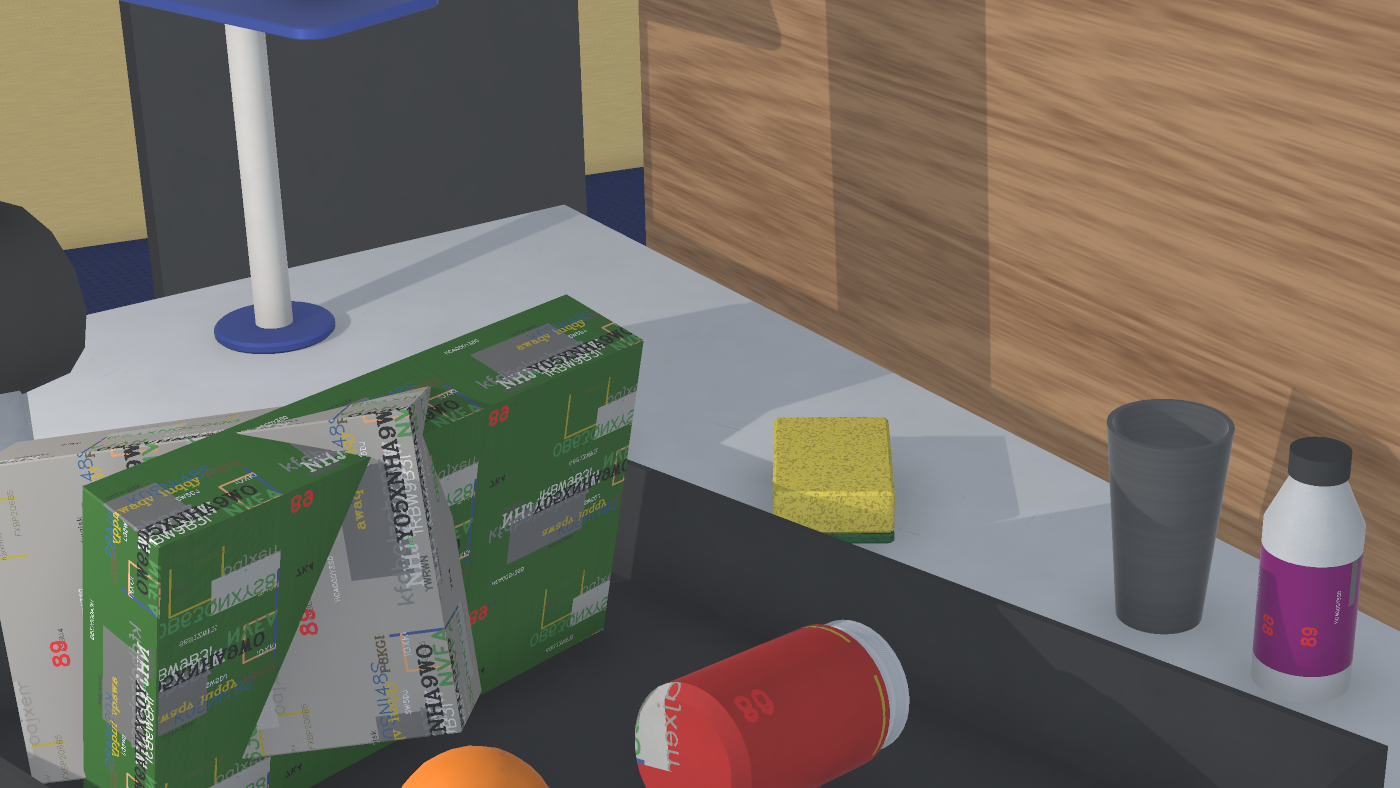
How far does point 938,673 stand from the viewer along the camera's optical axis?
1187 millimetres

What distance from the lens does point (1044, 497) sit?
1420 mm

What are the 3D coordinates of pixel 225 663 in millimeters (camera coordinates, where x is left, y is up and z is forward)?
(210, -119, 1054)

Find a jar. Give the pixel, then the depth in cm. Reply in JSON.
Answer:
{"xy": [776, 713], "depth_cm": 102.4}

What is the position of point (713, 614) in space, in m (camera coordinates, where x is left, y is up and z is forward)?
(-0.007, -0.119, 1.290)

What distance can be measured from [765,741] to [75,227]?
3379 mm

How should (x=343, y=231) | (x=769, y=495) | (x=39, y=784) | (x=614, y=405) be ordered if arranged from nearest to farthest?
(x=39, y=784) < (x=614, y=405) < (x=769, y=495) < (x=343, y=231)

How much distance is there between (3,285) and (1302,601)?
681 millimetres

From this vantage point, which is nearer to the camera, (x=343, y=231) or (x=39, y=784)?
(x=39, y=784)

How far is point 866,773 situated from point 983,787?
0.056 metres

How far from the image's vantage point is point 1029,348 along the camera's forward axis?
1605 millimetres

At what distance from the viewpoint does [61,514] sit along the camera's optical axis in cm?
107.8

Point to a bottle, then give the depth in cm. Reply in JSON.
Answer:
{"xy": [1309, 577], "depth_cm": 117.2}

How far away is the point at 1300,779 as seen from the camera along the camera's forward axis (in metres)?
1.055

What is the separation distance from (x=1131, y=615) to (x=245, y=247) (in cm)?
180.9

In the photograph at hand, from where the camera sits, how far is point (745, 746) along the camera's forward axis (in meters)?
1.005

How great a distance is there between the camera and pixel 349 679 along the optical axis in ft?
3.555

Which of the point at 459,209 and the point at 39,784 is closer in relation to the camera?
the point at 39,784

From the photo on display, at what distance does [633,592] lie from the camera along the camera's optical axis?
1.316 meters
